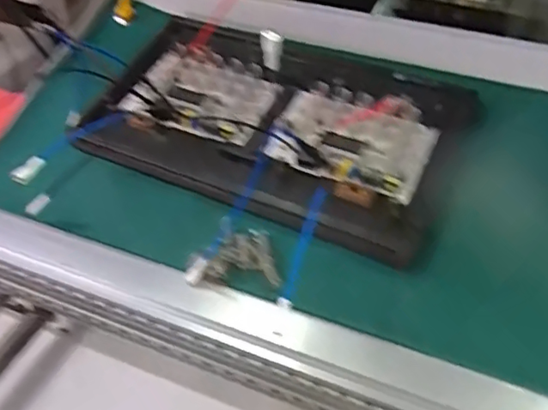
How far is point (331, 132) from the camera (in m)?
0.498
